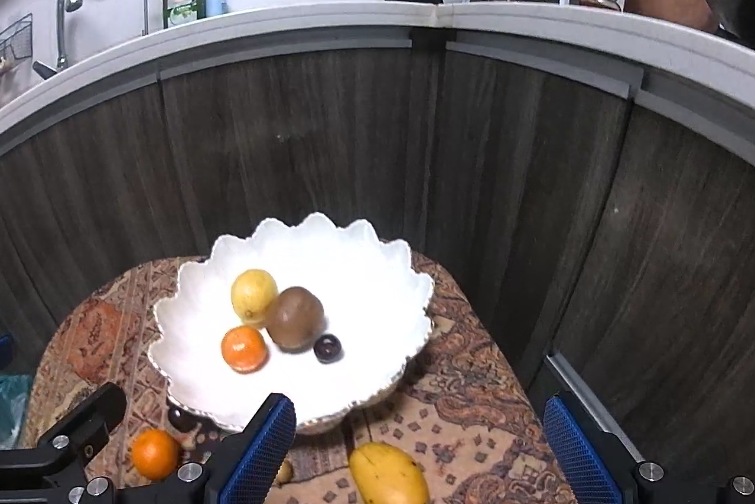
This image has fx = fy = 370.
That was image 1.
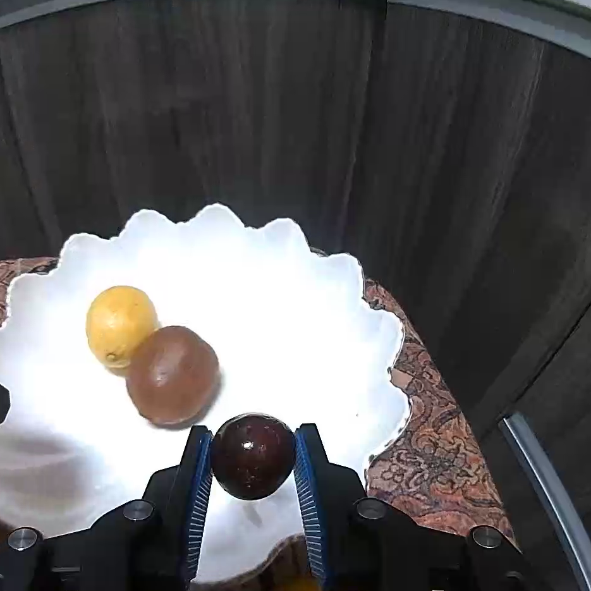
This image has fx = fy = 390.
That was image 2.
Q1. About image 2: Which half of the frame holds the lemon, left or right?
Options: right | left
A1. left

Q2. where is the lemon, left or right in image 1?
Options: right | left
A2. left

